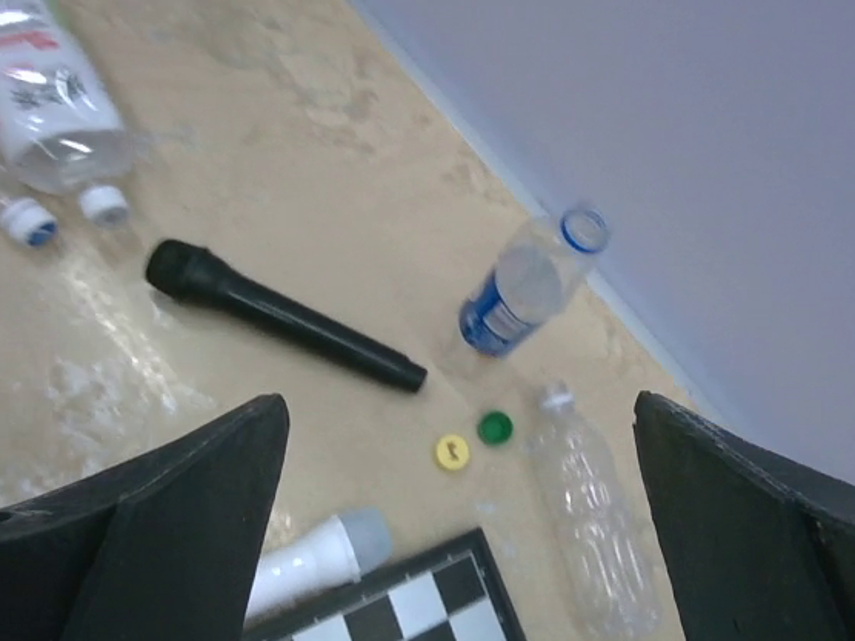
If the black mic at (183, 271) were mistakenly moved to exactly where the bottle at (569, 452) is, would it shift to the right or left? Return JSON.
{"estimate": "right"}
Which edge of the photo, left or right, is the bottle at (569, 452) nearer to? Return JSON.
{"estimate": "right"}
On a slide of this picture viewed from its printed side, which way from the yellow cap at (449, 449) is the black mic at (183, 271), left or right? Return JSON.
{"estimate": "left"}
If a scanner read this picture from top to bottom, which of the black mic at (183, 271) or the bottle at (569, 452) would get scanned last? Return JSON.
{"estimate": "the bottle"}
